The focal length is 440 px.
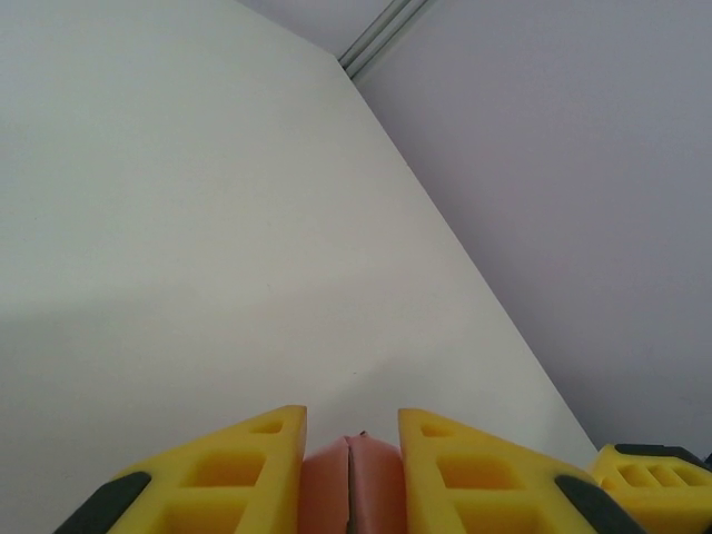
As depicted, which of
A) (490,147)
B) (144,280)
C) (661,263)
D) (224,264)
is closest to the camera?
(144,280)

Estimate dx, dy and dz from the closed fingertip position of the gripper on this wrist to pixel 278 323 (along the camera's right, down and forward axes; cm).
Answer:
(-3.8, -0.7, 12.3)

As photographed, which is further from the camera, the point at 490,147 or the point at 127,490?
the point at 490,147

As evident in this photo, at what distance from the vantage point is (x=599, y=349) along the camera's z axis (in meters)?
0.58

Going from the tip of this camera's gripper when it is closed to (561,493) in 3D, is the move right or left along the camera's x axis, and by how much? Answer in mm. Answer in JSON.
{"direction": "right", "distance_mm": 27}

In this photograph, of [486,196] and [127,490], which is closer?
[127,490]

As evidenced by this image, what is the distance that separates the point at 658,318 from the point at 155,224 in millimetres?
593

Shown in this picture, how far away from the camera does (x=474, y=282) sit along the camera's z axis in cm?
45.5

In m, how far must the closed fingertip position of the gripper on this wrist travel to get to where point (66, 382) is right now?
0.10

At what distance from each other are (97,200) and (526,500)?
182 mm

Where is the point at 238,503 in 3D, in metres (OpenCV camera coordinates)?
(-0.015, 0.031, 0.057)

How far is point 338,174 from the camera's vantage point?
0.35m

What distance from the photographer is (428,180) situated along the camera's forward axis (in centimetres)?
68.8

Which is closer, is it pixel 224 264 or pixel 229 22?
pixel 224 264

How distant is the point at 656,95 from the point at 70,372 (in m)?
0.64

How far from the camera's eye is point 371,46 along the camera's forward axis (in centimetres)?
68.6

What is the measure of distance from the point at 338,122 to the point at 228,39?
116mm

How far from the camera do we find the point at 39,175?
0.16m

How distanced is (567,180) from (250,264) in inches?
19.98

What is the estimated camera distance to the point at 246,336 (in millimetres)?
197

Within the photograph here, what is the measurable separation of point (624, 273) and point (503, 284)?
0.506 feet

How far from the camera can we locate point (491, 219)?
2.101ft

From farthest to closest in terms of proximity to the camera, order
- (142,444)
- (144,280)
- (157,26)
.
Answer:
(157,26) → (144,280) → (142,444)

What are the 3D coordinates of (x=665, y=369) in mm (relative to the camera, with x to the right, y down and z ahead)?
(395, 129, 543)

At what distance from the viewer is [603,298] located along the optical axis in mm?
572

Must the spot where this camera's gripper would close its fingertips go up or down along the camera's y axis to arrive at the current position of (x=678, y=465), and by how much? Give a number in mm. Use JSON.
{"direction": "down", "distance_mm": 36}

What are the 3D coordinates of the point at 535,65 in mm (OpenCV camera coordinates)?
(249, -274, 588)
